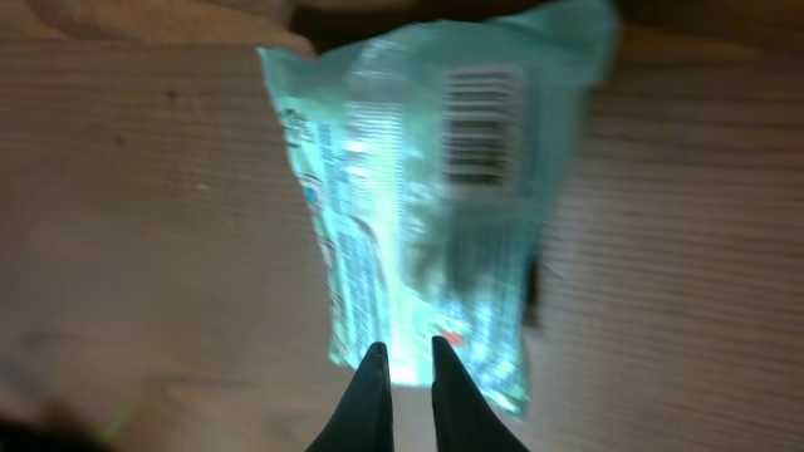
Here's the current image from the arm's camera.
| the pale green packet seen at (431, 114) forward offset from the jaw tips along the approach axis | 2.4 centimetres |
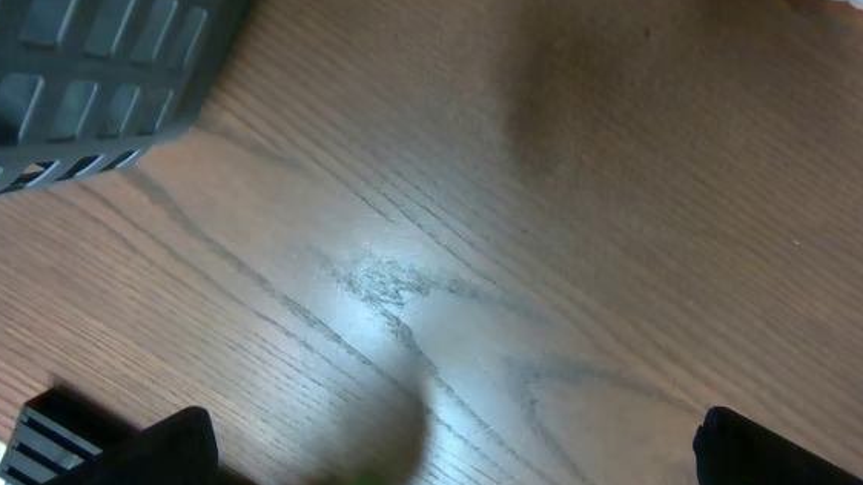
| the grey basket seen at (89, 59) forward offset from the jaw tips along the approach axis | 9.8 centimetres |
